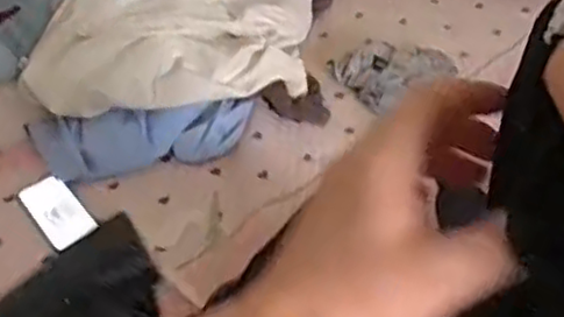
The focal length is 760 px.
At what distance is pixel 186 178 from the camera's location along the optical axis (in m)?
1.266

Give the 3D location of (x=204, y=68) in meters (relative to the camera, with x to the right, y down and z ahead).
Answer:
(-0.134, -0.155, 1.299)

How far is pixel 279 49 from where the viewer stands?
1.341 m

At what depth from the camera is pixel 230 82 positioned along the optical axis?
1300 millimetres

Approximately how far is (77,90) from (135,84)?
0.103 metres

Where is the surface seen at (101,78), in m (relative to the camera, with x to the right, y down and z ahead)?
(-0.311, -0.137, 1.285)

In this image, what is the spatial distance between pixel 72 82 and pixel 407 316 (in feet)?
3.635

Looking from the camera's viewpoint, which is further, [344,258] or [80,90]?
[80,90]

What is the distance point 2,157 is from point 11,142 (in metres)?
0.097

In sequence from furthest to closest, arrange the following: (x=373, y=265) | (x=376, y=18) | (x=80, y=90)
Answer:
(x=376, y=18) → (x=80, y=90) → (x=373, y=265)

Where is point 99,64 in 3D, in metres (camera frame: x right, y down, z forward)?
(-0.316, -0.162, 1.291)

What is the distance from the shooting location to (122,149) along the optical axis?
4.149ft

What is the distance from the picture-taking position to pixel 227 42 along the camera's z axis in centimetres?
132.7

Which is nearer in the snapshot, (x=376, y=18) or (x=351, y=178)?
(x=351, y=178)

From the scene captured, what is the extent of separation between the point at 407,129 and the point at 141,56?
1046 mm

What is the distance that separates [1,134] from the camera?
4.466 ft

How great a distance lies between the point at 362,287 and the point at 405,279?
0.015m

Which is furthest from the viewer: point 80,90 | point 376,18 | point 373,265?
point 376,18

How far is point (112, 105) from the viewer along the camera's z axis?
4.182ft

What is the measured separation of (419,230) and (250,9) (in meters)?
1.115

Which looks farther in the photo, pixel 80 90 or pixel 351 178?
pixel 80 90

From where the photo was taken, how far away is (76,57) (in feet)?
4.251

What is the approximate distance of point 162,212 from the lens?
1.242m
